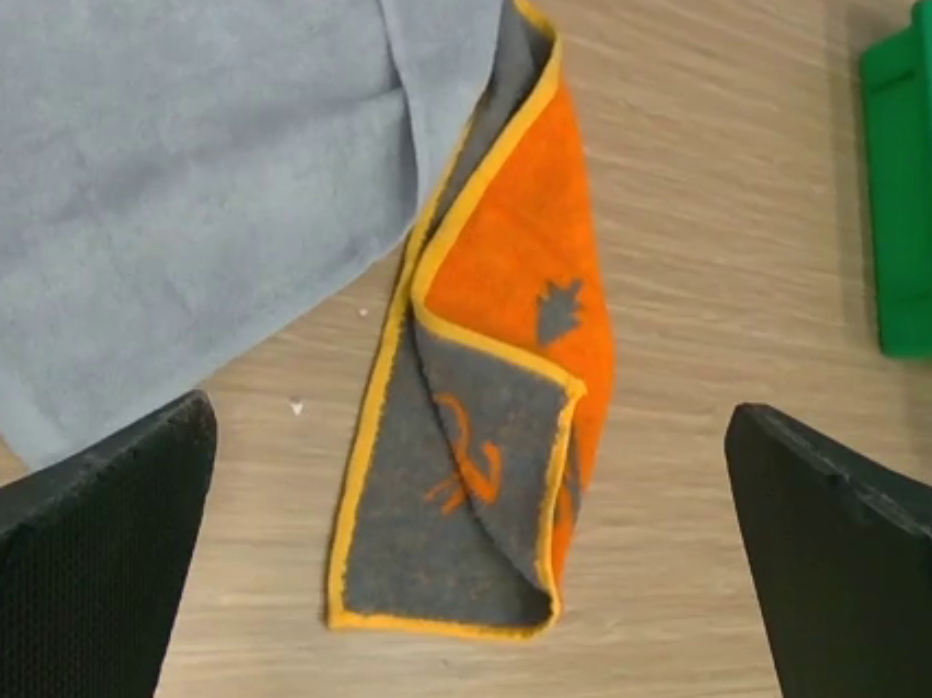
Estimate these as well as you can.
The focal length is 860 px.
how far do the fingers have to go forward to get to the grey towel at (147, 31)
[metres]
0.237 m
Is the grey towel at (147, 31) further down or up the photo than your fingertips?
up
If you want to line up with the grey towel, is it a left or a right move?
left
